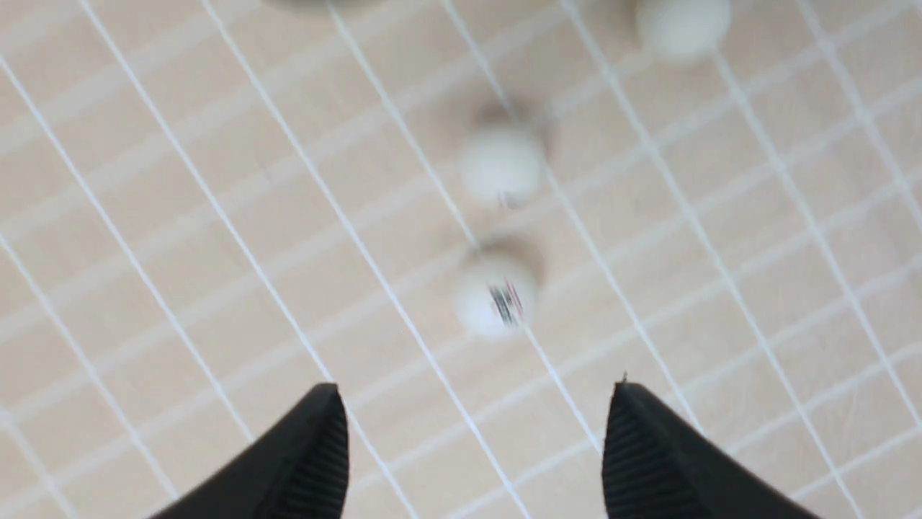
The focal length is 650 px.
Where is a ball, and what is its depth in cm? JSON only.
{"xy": [683, 26], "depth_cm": 27.8}
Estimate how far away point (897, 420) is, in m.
0.331
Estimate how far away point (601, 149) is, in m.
0.315
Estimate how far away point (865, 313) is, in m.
0.325
